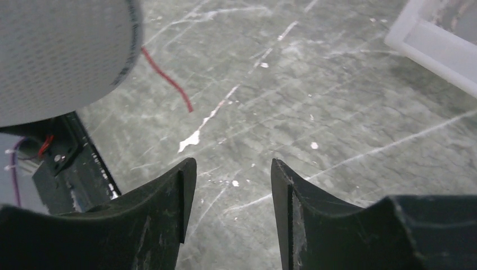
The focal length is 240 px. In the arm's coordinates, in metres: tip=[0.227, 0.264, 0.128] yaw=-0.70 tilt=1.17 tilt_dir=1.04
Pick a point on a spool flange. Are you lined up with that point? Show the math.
Spool flange: at (62, 50)
Spot straight below the gripper: (280, 179)
Gap right in the picture ~ -0.056 m
Gap up in the picture ~ 0.048 m
Picture right, in the arm's axes = (cos(yaw), sin(yaw)) = (cos(-0.70), sin(-0.70)) = (0.765, -0.644)
Picture up, in the arm's axes = (-sin(yaw), cos(yaw)) = (0.644, 0.765)
Move = gap right * picture right + gap up * picture up = -0.056 * (0.765, -0.644) + 0.048 * (0.644, 0.765) = (-0.012, 0.073) m
Target = tip + move = (0.227, 0.264) + (-0.012, 0.073) = (0.215, 0.337) m
Distance to move = sqrt((-0.012)**2 + 0.073**2) = 0.074 m
Lined up (within 0.02 m)? 0.074 >= 0.02, so no
